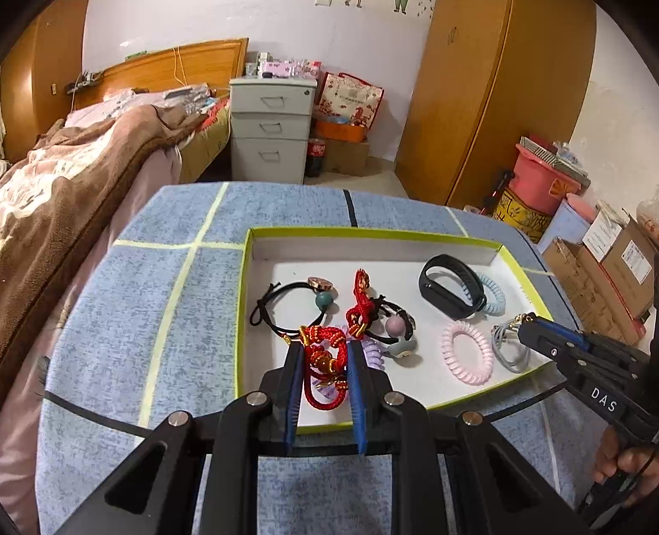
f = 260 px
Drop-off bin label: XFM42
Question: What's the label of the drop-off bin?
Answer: It's XFM42

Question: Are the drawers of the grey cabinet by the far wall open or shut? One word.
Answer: Shut

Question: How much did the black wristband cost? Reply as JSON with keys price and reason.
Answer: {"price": null, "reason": "can't tell the price from a photo"}

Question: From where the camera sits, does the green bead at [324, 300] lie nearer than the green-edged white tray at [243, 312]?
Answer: No

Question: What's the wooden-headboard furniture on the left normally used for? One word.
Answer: Sleeping

